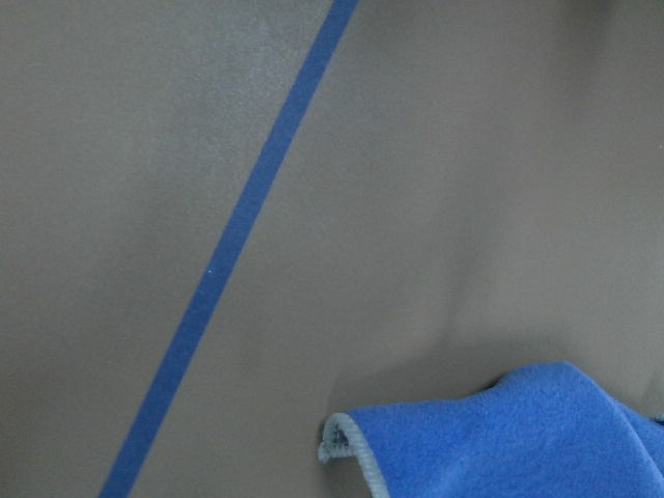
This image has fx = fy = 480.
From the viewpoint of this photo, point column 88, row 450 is 177 millimetres away.
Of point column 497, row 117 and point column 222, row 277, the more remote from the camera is point column 497, row 117.
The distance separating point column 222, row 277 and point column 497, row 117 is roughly 160 millimetres.
